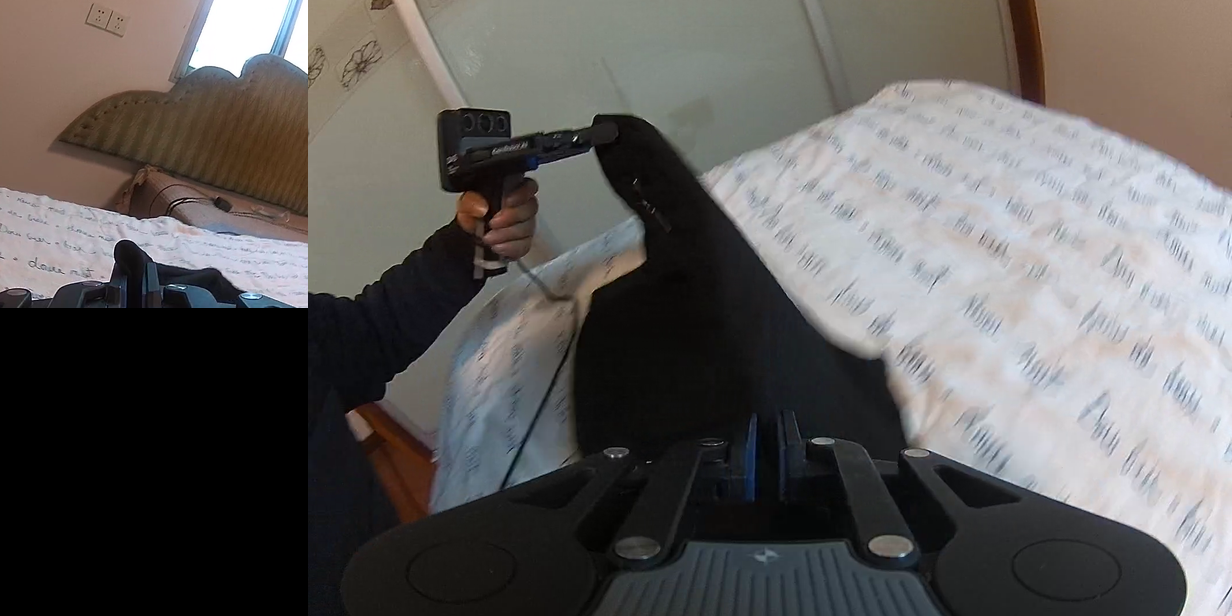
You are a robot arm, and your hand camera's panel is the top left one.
From this vantage point, how far off is the padded headboard at pixel [216, 137]?
1: 0.8 m
2: 1.1 m
3: 1.6 m
3
Tell me which of the spot at pixel [171, 240] and the spot at pixel [141, 145] is more distant from the lens.
1: the spot at pixel [141, 145]
2: the spot at pixel [171, 240]
1
What is the distance between the camera and the rolled mat at pixel [188, 202]?
1: 0.7 m
2: 1.2 m
3: 0.4 m
2
Is it the spot at pixel [98, 5] or the spot at pixel [198, 90] that's closer to the camera?
1: the spot at pixel [98, 5]
2: the spot at pixel [198, 90]
1
What's the camera's distance to the spot at pixel [256, 231]?
1: 0.3 m
2: 1.2 m
3: 0.6 m
2
